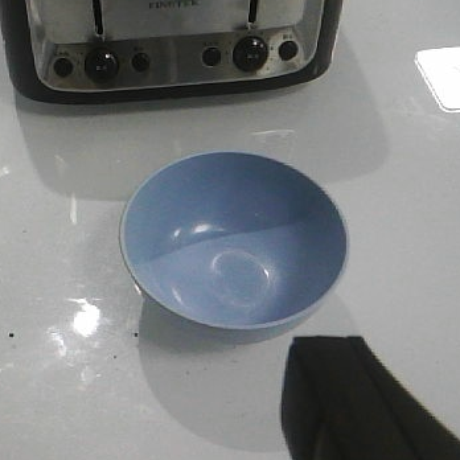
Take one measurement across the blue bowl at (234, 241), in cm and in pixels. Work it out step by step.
Actual size ≈ 13.2 cm
Opposite edges: (127, 206), (339, 276)
Size in pixels = √((339 - 127)² + (276 - 206)²) = 223 px
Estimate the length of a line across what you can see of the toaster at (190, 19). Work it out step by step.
Actual size ≈ 25.3 cm
Opposite edges: (0, 19), (337, 19)
Size in pixels = 337 - 0 = 337 px
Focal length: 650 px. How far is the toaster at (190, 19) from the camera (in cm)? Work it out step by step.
Depth = focal length · actual size / size in pixels = 650 · 25.3 / 337 = 48.8 cm
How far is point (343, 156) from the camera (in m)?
0.501
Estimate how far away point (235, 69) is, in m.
0.510
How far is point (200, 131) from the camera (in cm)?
52.4
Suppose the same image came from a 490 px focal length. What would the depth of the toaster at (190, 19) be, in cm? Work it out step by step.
Depth = focal length · actual size / size in pixels = 490 · 25.3 / 337 = 36.8 cm
